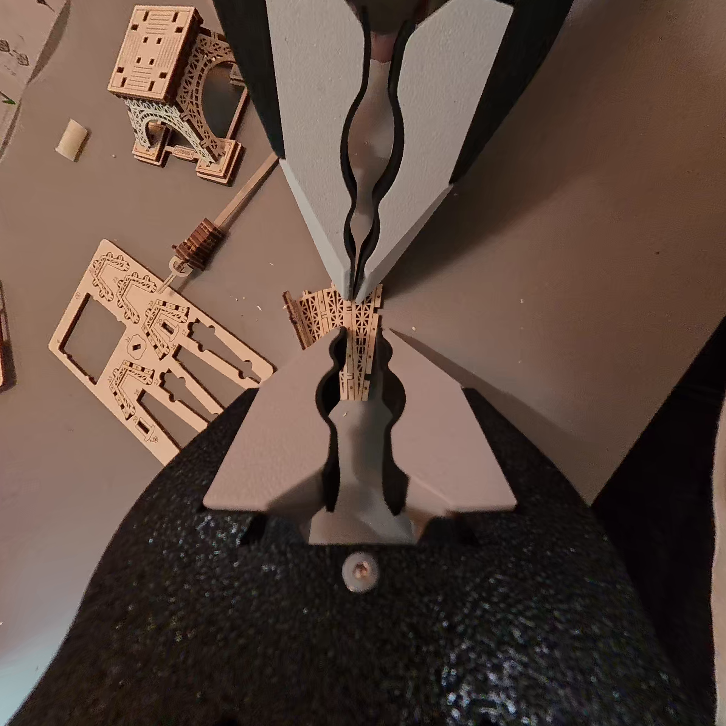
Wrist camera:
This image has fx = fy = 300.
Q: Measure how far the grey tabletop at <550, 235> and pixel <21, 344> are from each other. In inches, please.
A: 14in
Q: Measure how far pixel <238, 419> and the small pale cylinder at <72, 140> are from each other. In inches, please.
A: 11in
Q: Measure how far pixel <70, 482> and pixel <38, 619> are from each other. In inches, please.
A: 4in
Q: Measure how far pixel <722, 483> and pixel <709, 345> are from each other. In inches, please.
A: 3in
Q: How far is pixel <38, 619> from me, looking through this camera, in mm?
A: About 211mm from the camera.
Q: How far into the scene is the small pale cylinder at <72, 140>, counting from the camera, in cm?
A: Roughly 22cm from the viewpoint.
